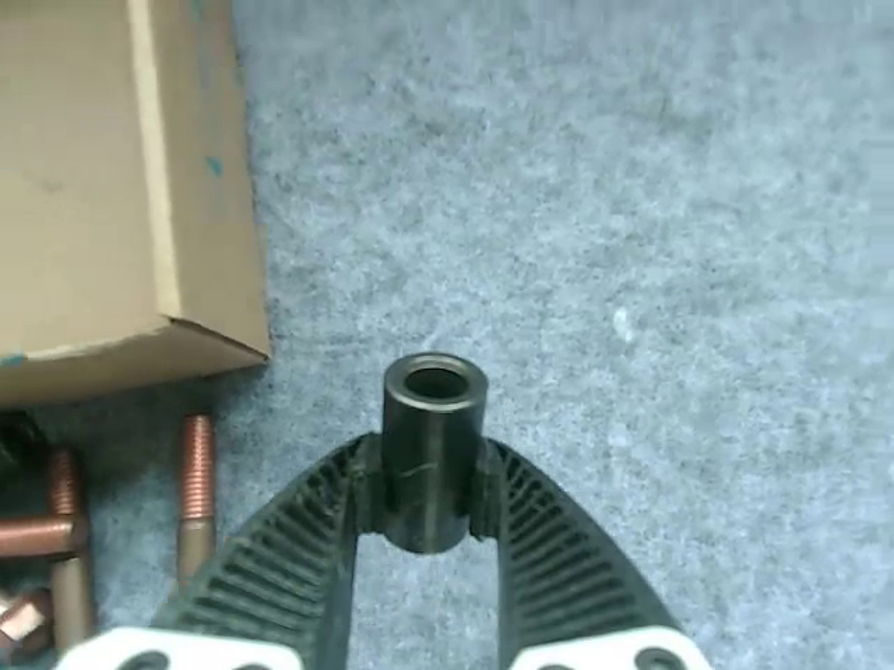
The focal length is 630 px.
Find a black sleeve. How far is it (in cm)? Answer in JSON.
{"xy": [432, 433], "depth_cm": 10.6}
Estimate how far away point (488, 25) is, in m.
0.193
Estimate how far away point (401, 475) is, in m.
0.111
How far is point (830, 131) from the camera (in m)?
0.180
